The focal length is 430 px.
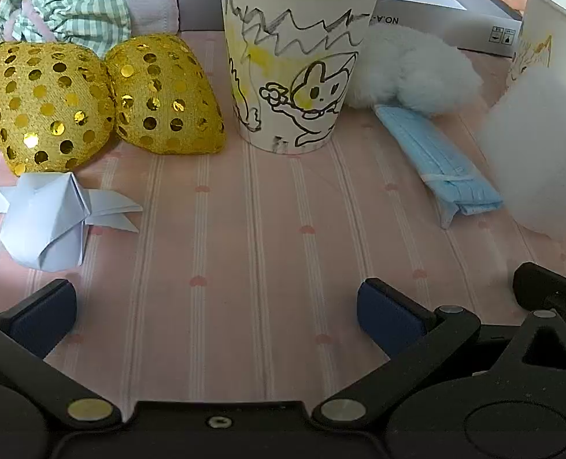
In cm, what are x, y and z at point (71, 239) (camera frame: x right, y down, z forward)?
(-7.8, 0.5, 14.7)

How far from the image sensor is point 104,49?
21.2cm

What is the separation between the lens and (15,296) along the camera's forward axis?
140mm

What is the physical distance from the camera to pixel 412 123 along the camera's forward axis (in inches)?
8.17

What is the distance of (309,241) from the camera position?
0.175 metres

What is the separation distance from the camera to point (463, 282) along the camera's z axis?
0.554 ft

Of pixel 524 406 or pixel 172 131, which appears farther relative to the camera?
pixel 172 131

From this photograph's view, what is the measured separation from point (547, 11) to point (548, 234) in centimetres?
11.9

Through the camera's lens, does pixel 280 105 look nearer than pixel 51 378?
No

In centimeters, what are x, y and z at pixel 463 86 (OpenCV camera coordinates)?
(9.7, -7.1, 20.3)

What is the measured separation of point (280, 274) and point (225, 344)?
35 millimetres

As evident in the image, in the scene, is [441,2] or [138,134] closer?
[138,134]

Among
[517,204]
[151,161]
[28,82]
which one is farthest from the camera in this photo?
[151,161]

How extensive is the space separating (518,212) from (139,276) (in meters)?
0.164

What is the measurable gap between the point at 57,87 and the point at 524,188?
20.3 centimetres

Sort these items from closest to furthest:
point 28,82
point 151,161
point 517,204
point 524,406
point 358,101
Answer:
point 524,406, point 28,82, point 517,204, point 151,161, point 358,101

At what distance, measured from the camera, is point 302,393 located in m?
0.135

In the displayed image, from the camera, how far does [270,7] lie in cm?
14.6

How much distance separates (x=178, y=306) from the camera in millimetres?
149

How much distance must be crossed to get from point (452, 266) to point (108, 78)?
17.1 cm

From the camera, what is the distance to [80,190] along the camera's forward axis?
5.79 inches

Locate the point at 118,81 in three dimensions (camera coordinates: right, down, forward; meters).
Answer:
(-0.072, -0.065, 0.172)

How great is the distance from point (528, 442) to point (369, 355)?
9.5 cm
